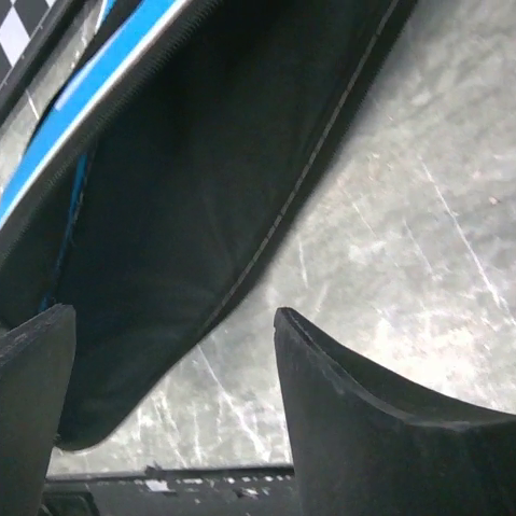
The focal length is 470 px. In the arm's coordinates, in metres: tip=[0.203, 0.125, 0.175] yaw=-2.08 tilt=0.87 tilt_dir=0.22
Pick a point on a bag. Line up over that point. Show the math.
Bag: pixel (193, 128)
Going straight down, the gripper lands at: (360, 230)
Error right in the image ≈ -0.112 m
Error up in the image ≈ 0.059 m
Image right, in the arm's axes = (cos(yaw), sin(yaw)) = (cos(-2.08), sin(-2.08)) = (-0.487, -0.873)
Image up, in the arm's axes = (-sin(yaw), cos(yaw)) = (0.873, -0.487)
Move = error right × image right + error up × image up = -0.112 × (-0.487, -0.873) + 0.059 × (0.873, -0.487) = (0.106, 0.069) m
Target = tip + move = (0.203, 0.125) + (0.106, 0.069) = (0.309, 0.194) m
Distance to move = √(0.106² + 0.069²) = 0.126 m
Lined up before moving (within 0.02 m)? 0.126 ≥ 0.02, so no
